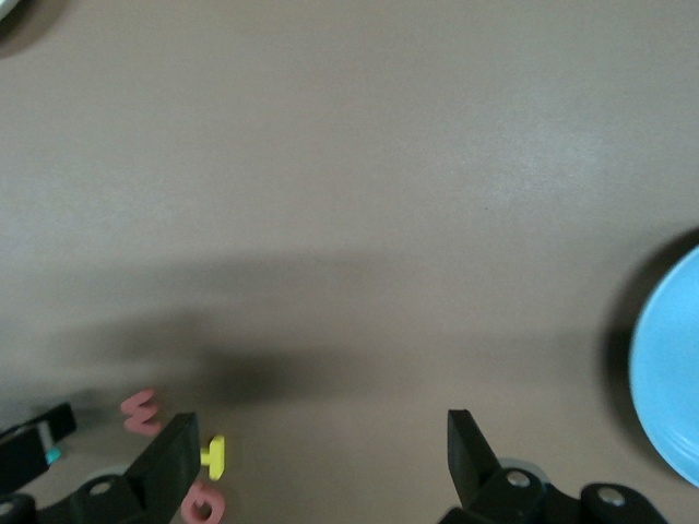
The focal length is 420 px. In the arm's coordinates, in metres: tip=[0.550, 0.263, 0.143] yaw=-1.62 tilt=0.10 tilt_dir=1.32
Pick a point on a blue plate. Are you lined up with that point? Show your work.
Blue plate: pixel (663, 371)
Spot straight below the gripper: (355, 326)
Gap right in the image: about 0.213 m
Gap up in the image: about -0.030 m
Image right, in the arm's axes = (cos(yaw), sin(yaw)) = (cos(-1.62), sin(-1.62)) = (-0.049, -0.999)
Image up, in the arm's axes = (-sin(yaw), cos(yaw)) = (0.999, -0.049)
Move = gap right * image right + gap up * image up = 0.213 * (-0.049, -0.999) + (-0.030) * (0.999, -0.049) = (-0.040, -0.211) m
Target = tip + move = (0.550, 0.263) + (-0.040, -0.211) = (0.510, 0.052) m
Length of the move = sqrt((-0.040)^2 + (-0.211)^2) = 0.215 m
Lined up (within 0.02 m)? 0.215 >= 0.02, so no
